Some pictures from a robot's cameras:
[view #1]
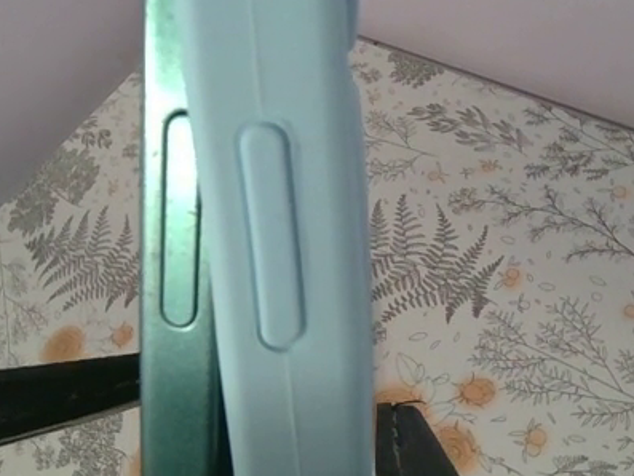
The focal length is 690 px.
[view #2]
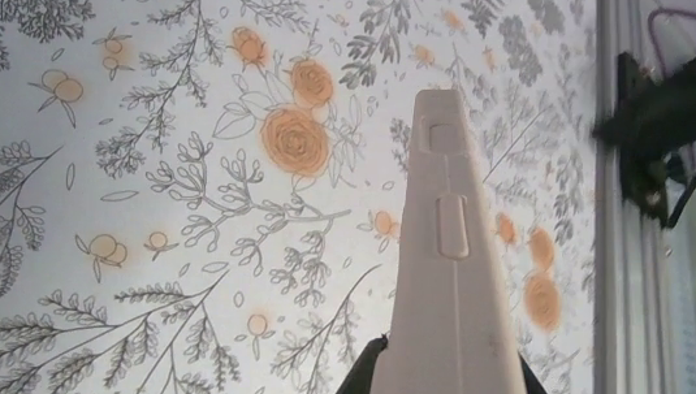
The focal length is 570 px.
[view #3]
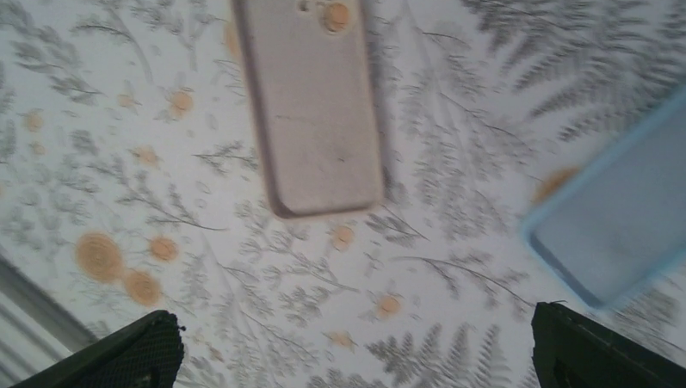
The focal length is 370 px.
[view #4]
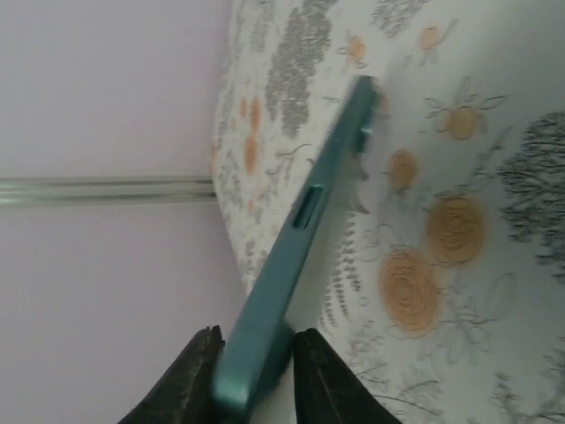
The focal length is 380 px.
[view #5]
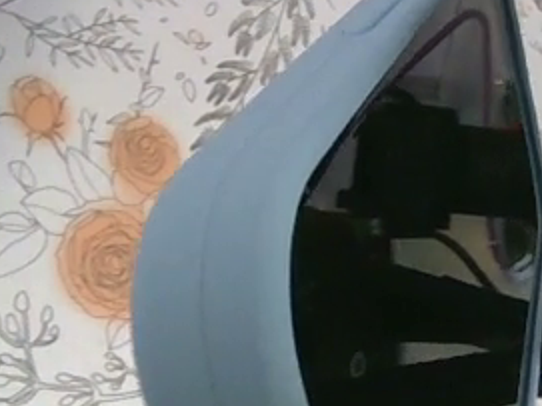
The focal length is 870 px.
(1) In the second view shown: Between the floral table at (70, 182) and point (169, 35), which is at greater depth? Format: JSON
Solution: {"value": "point (169, 35)"}
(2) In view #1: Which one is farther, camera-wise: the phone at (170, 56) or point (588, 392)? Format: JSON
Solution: {"value": "point (588, 392)"}
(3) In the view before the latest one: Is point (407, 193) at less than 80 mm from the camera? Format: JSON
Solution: {"value": false}
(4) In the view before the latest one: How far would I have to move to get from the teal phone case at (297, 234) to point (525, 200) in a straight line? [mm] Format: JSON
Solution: {"value_mm": 85}
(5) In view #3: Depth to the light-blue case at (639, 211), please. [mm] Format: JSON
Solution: {"value_mm": 211}
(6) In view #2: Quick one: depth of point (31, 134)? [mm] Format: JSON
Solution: {"value_mm": 230}
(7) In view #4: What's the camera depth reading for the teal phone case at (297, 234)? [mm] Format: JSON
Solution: {"value_mm": 96}
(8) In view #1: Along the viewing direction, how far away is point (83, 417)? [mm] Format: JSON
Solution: {"value_mm": 95}
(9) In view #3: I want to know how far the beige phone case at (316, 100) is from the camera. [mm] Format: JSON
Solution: {"value_mm": 230}
